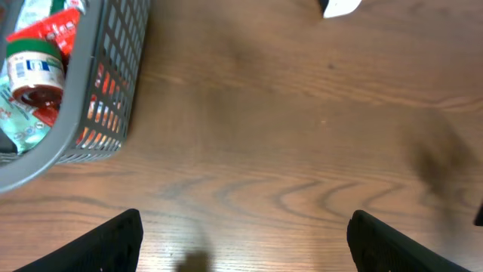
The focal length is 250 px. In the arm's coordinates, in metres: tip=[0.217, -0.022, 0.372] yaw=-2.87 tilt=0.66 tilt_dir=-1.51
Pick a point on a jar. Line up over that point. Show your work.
Jar: pixel (34, 63)
Going straight down, the gripper lands at: (209, 190)
Offset right in the picture ≈ -0.261 m
Offset up in the picture ≈ 0.180 m
Picture right, in the arm's axes = (cos(yaw), sin(yaw)) = (cos(-2.87), sin(-2.87)) = (-0.963, -0.268)
Picture up, in the arm's axes = (-sin(yaw), cos(yaw)) = (0.268, -0.963)
Move = offset right · picture right + offset up · picture up = -0.261 · (-0.963, -0.268) + 0.180 · (0.268, -0.963) = (0.300, -0.103) m
Goal = tip + move = (0.217, -0.022) + (0.300, -0.103) = (0.517, -0.125) m
Distance to move = √(0.300² + (-0.103)²) = 0.317 m
Lined up to begin with (within 0.02 m)? 0.317 ≥ 0.02, so no
